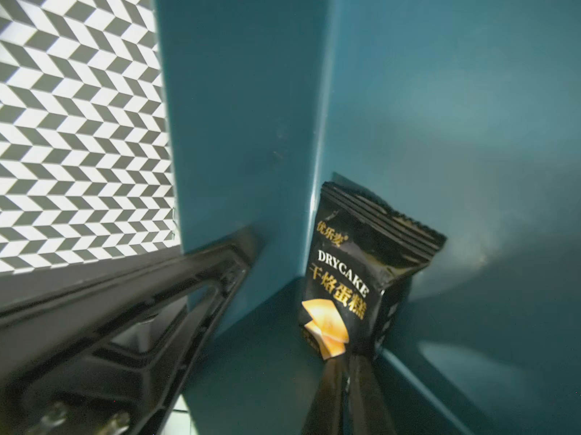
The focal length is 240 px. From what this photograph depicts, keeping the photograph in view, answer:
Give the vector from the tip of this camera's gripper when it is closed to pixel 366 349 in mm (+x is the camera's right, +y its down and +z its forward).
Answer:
(14, -3, 3)

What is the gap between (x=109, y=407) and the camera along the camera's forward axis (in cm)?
9.4

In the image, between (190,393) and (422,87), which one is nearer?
(422,87)

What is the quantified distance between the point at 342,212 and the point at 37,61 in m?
0.589

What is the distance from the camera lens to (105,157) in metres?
0.546

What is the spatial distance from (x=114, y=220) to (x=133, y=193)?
7.0 centimetres

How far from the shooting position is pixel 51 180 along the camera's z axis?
52.1 centimetres

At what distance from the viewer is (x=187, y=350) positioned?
105mm

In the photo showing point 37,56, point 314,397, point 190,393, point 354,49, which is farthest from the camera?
point 37,56

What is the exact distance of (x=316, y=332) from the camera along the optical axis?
0.113 metres

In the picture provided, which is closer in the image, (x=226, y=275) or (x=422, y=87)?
(x=422, y=87)

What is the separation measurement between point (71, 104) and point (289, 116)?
22.22 inches

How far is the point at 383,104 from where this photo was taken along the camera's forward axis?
85 millimetres

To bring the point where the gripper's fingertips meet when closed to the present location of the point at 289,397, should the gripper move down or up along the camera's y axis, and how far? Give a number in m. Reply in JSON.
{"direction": "down", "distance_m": 0.024}

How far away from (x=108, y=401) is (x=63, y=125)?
568 millimetres

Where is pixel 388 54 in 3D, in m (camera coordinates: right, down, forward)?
(0.033, -0.050, 0.078)

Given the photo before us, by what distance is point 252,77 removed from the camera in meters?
0.088

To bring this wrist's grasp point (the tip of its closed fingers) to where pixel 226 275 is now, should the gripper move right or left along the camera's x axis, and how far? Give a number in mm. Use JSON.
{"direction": "left", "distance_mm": 43}

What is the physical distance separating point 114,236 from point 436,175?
0.700 metres

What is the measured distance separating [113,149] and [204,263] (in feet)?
1.873

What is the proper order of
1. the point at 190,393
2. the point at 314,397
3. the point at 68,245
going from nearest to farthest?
1. the point at 314,397
2. the point at 190,393
3. the point at 68,245

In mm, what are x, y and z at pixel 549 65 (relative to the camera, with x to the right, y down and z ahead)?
(58, -32, 48)

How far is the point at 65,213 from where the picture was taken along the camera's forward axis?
0.552 metres

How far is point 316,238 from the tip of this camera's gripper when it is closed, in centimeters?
4.7

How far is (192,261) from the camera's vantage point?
96 mm

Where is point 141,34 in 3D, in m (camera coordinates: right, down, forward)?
(-0.266, -0.311, 0.487)
